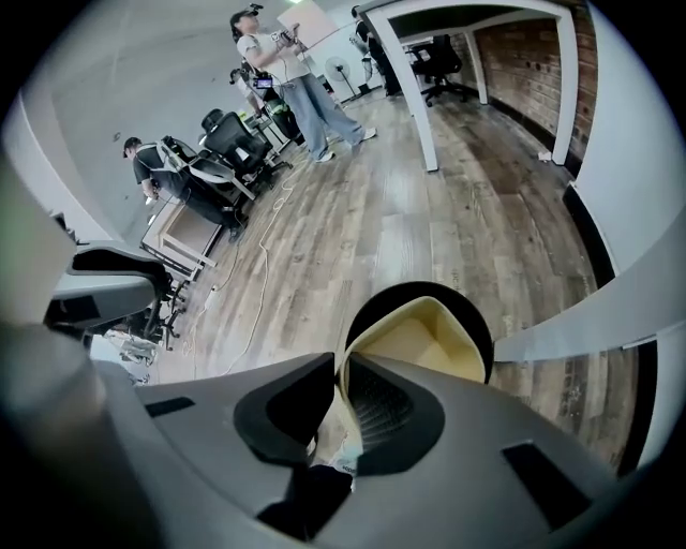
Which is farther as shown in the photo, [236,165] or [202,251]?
[202,251]

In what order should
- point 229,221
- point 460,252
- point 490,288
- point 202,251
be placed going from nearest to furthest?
1. point 490,288
2. point 460,252
3. point 229,221
4. point 202,251

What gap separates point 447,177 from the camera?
1.988 feet

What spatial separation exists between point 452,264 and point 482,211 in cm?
25.9

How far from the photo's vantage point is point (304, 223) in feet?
3.317

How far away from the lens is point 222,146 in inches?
52.84

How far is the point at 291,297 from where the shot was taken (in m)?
0.760

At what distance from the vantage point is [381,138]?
3.666 ft

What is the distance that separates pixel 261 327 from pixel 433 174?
1.167m

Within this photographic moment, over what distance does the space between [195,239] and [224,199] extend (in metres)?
1.169

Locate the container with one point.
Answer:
(431, 337)

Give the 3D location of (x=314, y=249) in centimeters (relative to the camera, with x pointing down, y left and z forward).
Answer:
(-12.5, 12.6, 83.5)

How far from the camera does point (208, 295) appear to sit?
1.429 meters

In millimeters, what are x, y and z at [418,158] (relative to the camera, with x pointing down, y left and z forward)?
(-664, -460, 767)

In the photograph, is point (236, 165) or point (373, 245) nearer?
point (373, 245)

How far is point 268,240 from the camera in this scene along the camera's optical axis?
1.183 m

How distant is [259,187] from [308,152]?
3.217 feet

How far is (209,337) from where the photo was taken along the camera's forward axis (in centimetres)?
105.9
